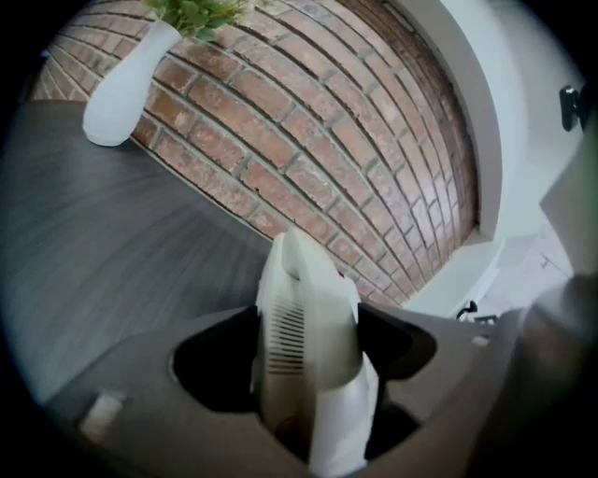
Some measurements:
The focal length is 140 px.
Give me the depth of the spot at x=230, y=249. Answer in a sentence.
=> The spot at x=230, y=249 appears at a camera distance of 19.8 centimetres.
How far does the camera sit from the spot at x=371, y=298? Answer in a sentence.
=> Measured from the camera, the spot at x=371, y=298 is 53.2 centimetres away.
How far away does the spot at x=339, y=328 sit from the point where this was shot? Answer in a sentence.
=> Looking through the camera, the spot at x=339, y=328 is about 6.9 centimetres away.
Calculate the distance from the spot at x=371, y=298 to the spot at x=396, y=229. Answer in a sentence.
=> Going straight from the spot at x=371, y=298 to the spot at x=396, y=229 covers 31.8 centimetres.
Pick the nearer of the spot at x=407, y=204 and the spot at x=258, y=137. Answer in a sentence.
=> Between the spot at x=258, y=137 and the spot at x=407, y=204, the nearer to the camera turns out to be the spot at x=258, y=137.
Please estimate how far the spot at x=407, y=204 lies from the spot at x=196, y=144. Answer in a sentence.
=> A string stretched from the spot at x=407, y=204 to the spot at x=196, y=144 would measure 53.6 centimetres.
